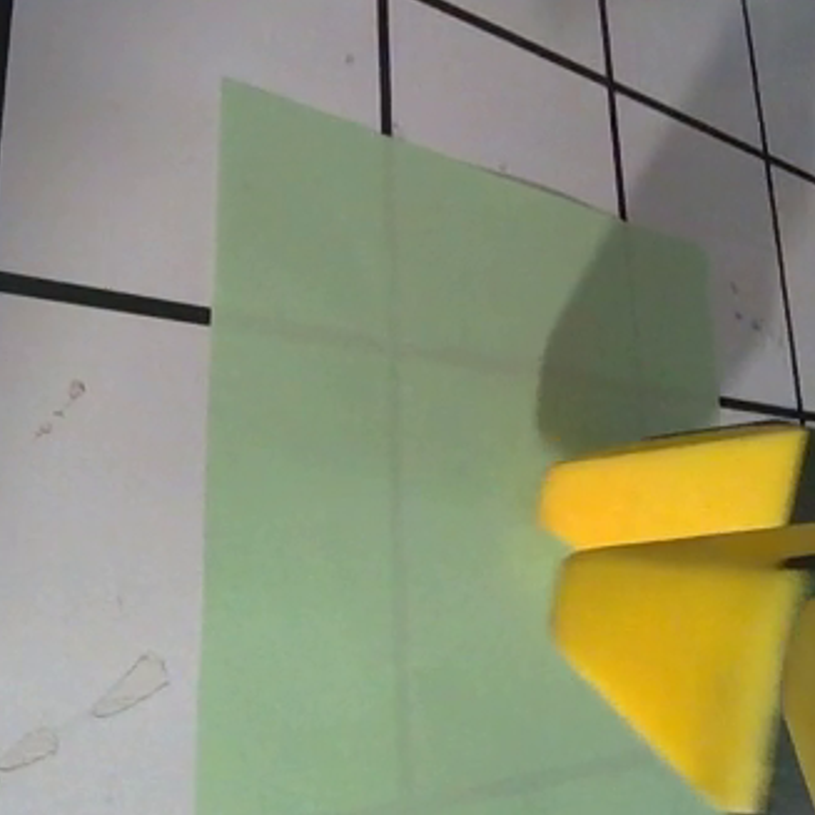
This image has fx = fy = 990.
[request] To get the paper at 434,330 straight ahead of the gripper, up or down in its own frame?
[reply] down
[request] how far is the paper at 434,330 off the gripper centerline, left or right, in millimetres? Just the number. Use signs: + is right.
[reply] 27
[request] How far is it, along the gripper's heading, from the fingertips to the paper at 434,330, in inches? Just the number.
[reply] 5.8
